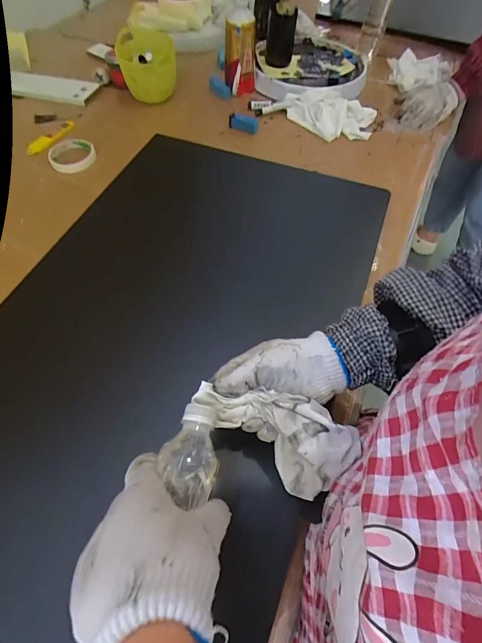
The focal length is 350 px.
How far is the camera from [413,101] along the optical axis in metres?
0.85

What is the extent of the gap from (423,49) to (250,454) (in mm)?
1383

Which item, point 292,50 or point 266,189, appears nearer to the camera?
point 266,189

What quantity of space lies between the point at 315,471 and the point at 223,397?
0.11m

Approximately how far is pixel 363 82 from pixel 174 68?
0.48 meters

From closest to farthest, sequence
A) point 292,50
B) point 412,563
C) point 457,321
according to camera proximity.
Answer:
point 412,563
point 457,321
point 292,50

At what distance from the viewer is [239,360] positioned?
1.252ft

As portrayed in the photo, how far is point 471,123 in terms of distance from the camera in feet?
3.39

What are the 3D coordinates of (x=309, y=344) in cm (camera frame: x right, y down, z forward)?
(7.0, 2.4, 35.7)

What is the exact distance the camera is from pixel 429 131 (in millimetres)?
838

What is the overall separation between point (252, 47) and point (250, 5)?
0.37 metres

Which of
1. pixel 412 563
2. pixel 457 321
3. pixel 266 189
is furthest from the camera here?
pixel 266 189

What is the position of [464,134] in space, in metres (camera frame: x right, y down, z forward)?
(0.687, -0.574, 1.077)

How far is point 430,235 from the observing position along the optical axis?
5.939 feet

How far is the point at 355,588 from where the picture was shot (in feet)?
0.58

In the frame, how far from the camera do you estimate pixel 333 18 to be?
1.21 meters

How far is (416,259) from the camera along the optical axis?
1.89m

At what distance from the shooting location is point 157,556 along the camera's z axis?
0.725 ft

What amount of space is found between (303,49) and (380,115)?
12.85 inches

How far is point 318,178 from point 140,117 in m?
0.45

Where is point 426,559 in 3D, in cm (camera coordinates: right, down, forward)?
(7.9, 10.2, 14.9)

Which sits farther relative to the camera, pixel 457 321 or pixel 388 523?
pixel 457 321

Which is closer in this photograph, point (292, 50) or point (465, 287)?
point (465, 287)
